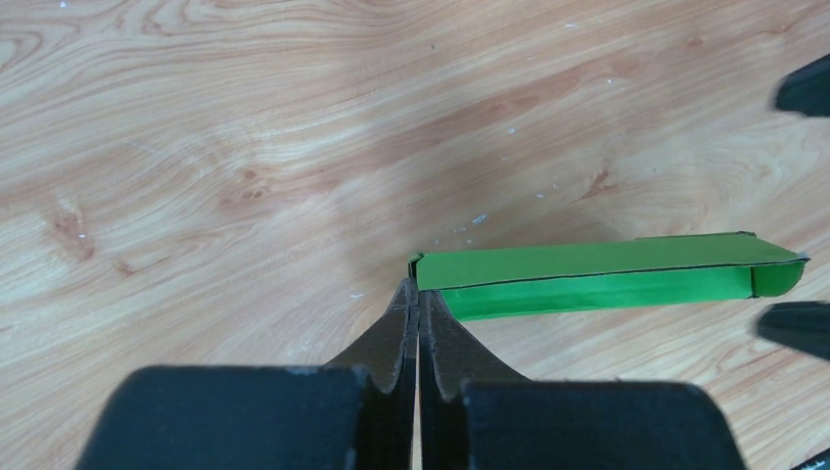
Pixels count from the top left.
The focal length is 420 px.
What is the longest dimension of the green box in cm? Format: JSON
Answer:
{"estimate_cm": 12.1}
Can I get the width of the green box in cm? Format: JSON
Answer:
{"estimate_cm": 2.3}
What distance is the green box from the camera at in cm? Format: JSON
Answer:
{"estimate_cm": 13.2}
